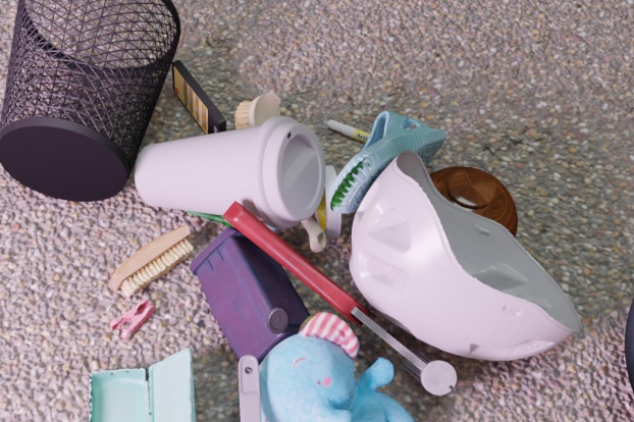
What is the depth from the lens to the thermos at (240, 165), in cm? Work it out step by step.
Edges: (137, 155), (324, 188)
Real size across the line of sight ≈ 23.2 cm
Size in pixels = √((324 − 137)² + (188 − 155)²) = 190 px
Focal length ≈ 940 px
Depth = focal length × real size ÷ size in pixels = 940 × 23.2 ÷ 190 = 114.8 cm
